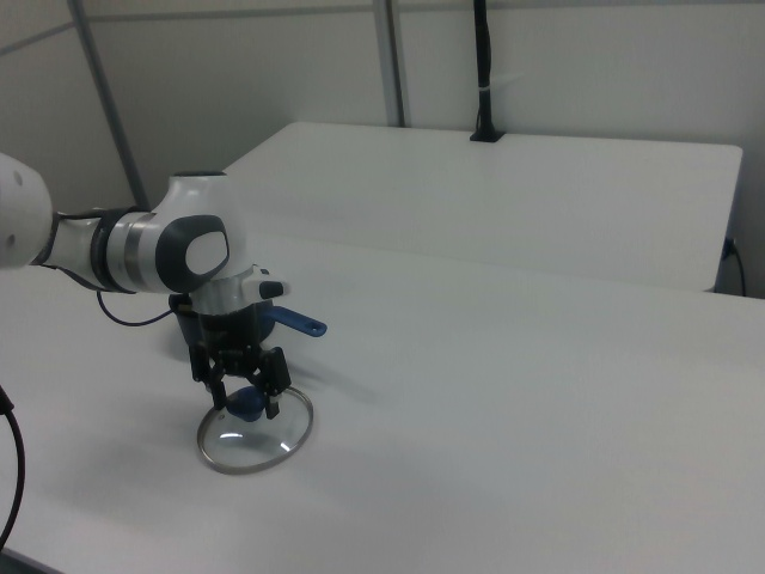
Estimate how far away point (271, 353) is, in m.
0.964
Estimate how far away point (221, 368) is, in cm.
99.9
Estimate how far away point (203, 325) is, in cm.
95.4
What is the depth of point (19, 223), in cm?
62.4
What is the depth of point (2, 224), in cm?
61.0
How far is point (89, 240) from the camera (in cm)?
84.7
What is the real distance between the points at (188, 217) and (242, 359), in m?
0.228
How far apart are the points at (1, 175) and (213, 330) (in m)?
0.382
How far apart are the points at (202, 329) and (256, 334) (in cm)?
7.1
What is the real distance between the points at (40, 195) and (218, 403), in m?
0.470
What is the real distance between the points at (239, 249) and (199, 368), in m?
0.204
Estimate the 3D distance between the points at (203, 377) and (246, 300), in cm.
16.6
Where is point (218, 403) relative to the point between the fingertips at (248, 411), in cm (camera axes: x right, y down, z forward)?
-4.4, -1.1, 0.8
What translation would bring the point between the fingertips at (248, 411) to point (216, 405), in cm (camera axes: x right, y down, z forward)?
-4.6, -0.7, 0.8
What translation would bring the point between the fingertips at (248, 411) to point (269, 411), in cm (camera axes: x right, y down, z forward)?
3.6, -0.6, -3.6
